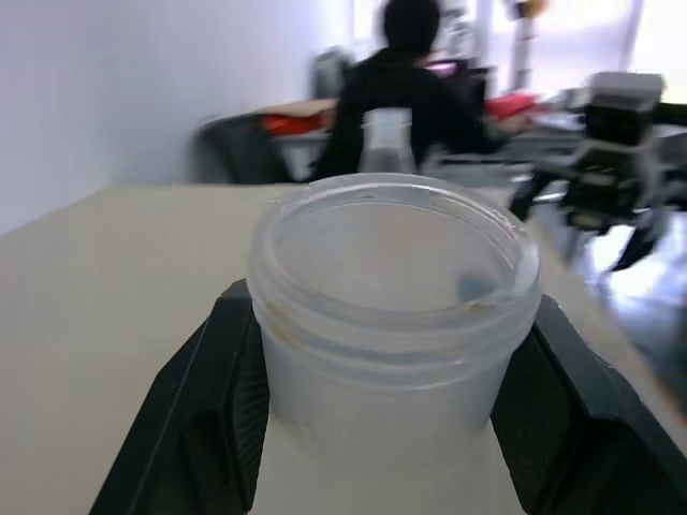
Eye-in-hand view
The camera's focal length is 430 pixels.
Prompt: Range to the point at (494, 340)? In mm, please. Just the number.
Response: 63

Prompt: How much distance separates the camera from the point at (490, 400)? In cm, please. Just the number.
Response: 7.2

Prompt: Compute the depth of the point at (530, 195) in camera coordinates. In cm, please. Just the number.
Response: 32.8

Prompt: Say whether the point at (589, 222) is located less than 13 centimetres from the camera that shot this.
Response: No

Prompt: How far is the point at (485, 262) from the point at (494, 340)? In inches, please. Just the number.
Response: 0.7

